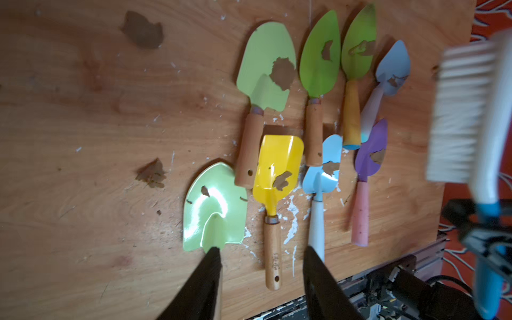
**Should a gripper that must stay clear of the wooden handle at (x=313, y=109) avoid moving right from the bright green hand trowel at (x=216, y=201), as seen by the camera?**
Yes

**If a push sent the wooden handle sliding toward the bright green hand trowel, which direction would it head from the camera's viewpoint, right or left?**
Left

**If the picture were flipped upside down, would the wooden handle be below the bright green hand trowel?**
Yes

